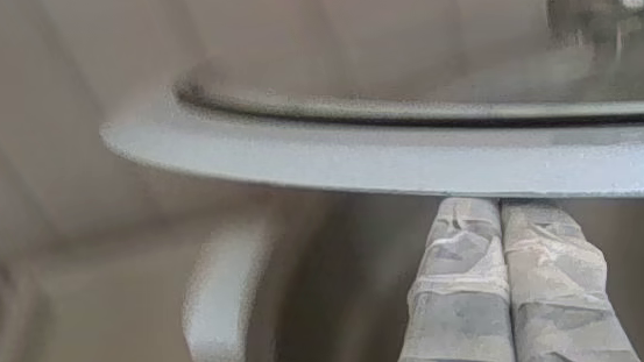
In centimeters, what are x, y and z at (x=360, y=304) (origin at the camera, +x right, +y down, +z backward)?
(2.2, 6.7, -40.7)

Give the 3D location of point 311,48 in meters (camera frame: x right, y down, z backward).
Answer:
(-0.004, -0.082, -0.496)

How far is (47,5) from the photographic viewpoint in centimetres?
48.1

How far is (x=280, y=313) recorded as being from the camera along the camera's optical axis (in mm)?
344

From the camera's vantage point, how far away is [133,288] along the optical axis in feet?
1.82

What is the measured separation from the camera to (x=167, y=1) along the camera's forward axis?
480 mm

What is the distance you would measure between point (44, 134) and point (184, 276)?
128 mm

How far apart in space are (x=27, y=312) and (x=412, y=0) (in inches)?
12.90

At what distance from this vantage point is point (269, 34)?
49.1cm

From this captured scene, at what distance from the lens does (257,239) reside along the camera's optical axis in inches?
15.91

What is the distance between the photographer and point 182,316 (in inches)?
20.69

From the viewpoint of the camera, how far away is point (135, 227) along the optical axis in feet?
1.89

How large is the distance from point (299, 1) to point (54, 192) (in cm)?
22.0

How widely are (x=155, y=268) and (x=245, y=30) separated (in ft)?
0.60

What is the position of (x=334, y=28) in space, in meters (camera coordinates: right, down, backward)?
(0.011, -0.094, -0.488)

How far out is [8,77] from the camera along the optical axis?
508 millimetres
